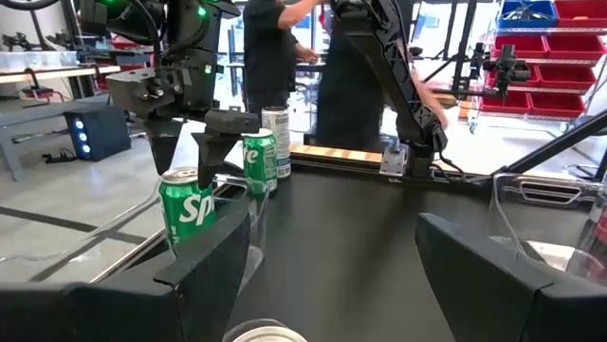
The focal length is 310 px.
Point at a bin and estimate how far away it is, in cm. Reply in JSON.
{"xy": [560, 76], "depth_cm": 329.7}
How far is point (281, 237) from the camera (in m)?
0.49
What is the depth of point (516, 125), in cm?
377.5
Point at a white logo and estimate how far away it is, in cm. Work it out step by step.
Location: (196, 213)
Endpoints: (184, 206), (210, 212)
Size in the image = √((210 − 184)² + (212 − 206)²) = 27 px
Actual size ≈ 3.4 cm
Distance = focal length × actual size ÷ size in the image = 310 × 3.4 ÷ 27 = 39.0 cm
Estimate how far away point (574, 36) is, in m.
3.07
